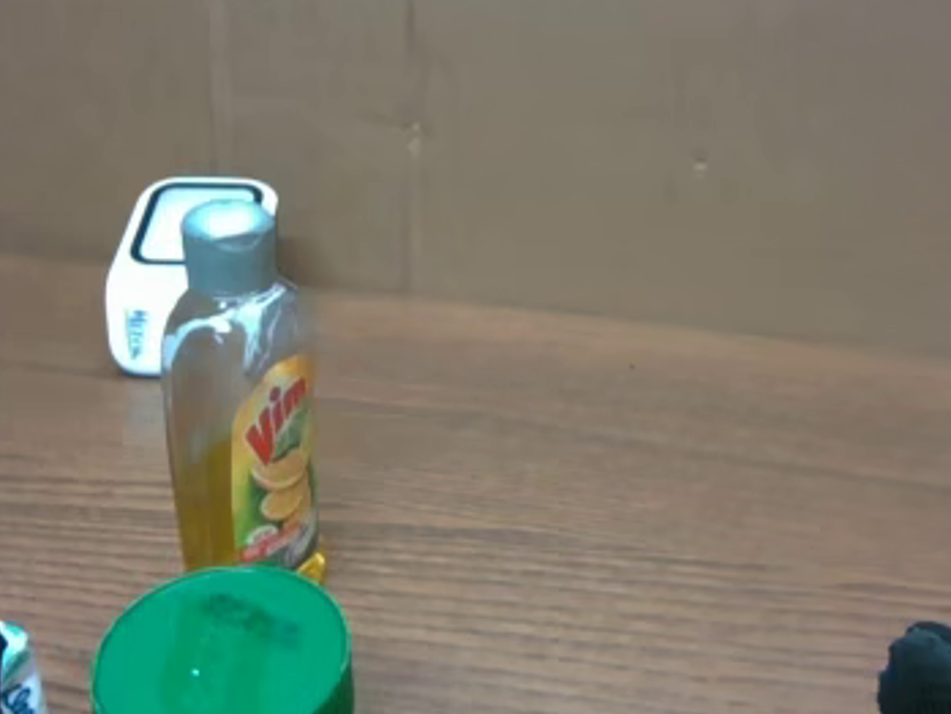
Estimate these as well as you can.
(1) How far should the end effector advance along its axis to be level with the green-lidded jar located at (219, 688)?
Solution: Still 8.8 centimetres.
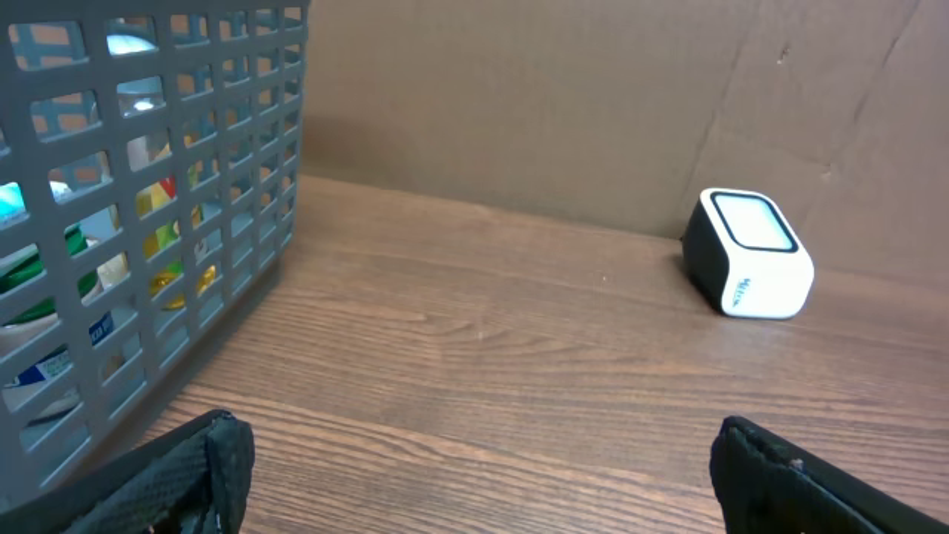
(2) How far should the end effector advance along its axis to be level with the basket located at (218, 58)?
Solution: Still 19.2 centimetres.
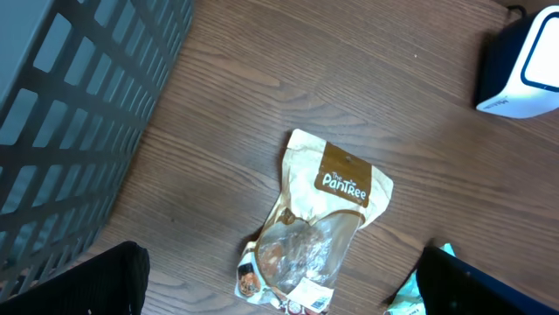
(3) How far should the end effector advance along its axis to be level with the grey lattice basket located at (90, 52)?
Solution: Still 10.3 centimetres.
